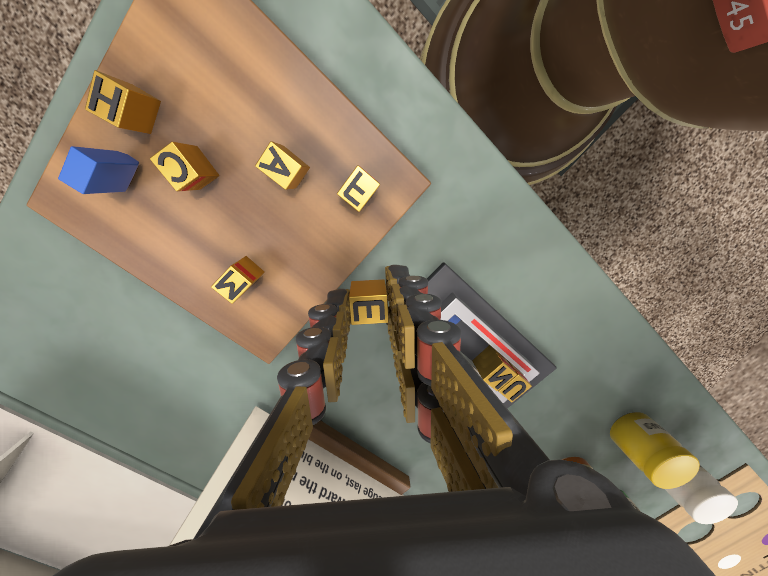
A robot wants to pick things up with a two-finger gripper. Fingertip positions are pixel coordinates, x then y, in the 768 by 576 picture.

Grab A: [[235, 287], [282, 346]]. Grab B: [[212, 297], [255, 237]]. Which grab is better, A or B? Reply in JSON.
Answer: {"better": "B", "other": "finger_hits_object"}

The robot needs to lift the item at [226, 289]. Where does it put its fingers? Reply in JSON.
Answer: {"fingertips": [[221, 256], [264, 294]]}

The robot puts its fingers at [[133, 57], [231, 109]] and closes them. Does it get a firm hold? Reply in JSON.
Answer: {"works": false, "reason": "misses"}

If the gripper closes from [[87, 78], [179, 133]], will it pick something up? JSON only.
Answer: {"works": true}

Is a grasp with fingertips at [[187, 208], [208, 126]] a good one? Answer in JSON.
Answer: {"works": true}

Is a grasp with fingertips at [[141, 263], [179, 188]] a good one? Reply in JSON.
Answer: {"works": false, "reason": "finger_hits_object"}

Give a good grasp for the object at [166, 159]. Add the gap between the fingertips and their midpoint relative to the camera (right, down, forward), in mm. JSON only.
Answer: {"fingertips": [[156, 193], [230, 138]], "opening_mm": 64, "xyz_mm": [-125, -79, 198]}

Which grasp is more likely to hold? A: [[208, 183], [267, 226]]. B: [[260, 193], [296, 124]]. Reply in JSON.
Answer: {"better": "B", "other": "misses"}

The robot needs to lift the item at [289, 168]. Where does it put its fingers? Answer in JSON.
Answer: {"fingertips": [[257, 143], [316, 189]]}

